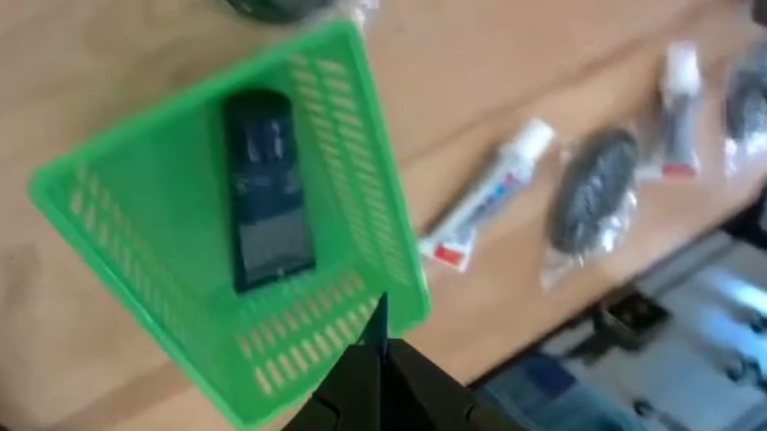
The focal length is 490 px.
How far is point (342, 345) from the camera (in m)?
0.24
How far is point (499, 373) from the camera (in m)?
0.43
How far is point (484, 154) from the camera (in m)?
0.29
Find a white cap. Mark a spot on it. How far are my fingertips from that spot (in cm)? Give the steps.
Where the fingertips would meet: pixel (380, 355), depth ≈ 11.0 cm
White cap: pixel (681, 79), depth ≈ 30.7 cm
Ahead = object depth − fingertip depth = 30.7 − 11.0 = 19.7 cm
Right of the fingertips ≈ 21.3 cm
Down from the fingertips ≈ -14.2 cm
Total distance = √(ahead² + right² + down²) = √(19.7² + 21.3² + (-14.2)²) = 32.3 cm
